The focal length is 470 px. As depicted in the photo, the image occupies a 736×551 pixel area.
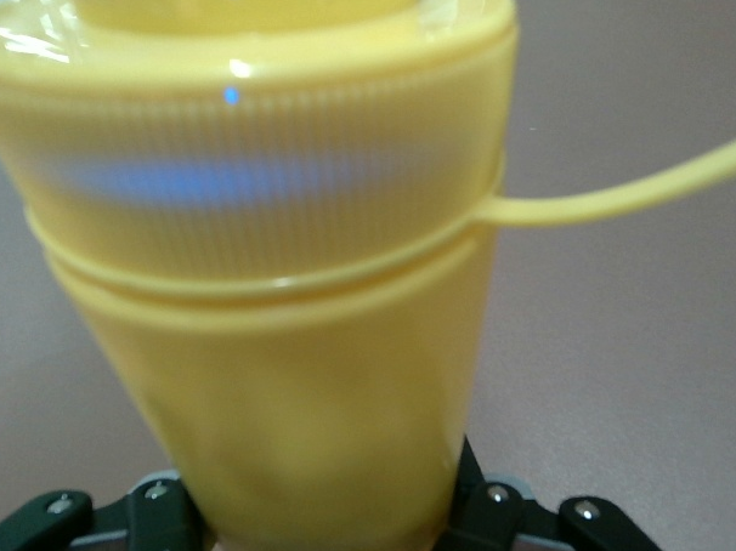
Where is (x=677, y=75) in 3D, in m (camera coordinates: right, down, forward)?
(0.179, -0.116, 0.266)

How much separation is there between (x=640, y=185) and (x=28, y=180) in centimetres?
23.7

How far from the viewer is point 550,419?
17.0cm

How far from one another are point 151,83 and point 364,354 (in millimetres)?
53

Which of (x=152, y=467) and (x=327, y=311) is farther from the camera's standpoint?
(x=152, y=467)

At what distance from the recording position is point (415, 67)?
0.08 metres

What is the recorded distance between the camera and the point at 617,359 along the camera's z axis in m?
0.18

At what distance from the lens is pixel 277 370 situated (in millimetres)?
78

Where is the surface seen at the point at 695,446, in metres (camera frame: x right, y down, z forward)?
(0.108, 0.056, 0.151)

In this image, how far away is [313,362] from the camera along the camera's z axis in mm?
79

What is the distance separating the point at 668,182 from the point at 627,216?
2.7 centimetres

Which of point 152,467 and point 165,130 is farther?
point 152,467

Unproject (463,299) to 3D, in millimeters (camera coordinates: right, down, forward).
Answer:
(31, 8, 150)

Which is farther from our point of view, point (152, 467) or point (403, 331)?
point (152, 467)

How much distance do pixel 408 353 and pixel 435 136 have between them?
1.69 inches

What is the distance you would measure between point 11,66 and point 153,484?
0.10m

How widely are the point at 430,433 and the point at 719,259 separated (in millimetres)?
158

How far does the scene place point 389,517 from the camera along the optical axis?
0.11 meters

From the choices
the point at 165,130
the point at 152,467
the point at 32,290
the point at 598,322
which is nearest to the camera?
the point at 165,130

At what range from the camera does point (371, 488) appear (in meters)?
0.10

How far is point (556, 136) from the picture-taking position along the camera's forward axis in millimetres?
264

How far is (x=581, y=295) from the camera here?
0.648 feet

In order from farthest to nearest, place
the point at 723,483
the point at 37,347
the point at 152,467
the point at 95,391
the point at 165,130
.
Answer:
the point at 37,347, the point at 95,391, the point at 152,467, the point at 723,483, the point at 165,130
